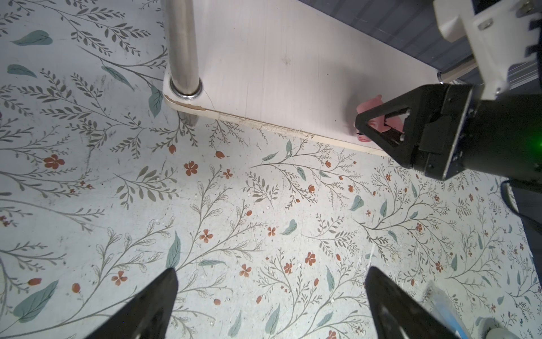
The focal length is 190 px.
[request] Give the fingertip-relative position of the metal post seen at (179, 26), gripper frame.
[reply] Left by 56 mm, then up by 109 mm, then forward by 85 mm
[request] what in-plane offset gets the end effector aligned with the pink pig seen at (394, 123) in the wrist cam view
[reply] Right by 150 mm, then up by 32 mm
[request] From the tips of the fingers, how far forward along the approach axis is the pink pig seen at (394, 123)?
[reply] 164 mm
